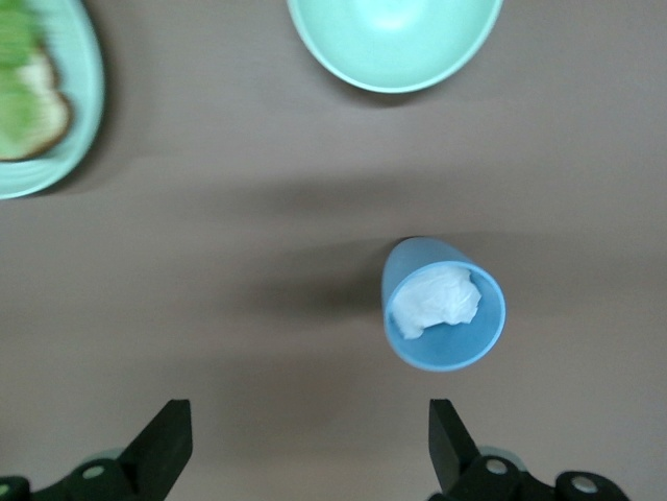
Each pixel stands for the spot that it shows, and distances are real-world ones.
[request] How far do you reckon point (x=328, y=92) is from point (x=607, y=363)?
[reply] It comes to 366 millimetres.
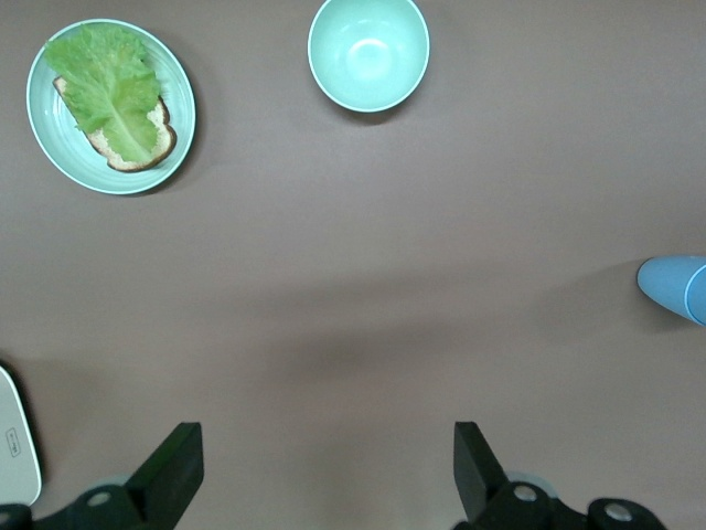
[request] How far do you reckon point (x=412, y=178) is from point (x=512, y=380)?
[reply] It comes to 314 millimetres.
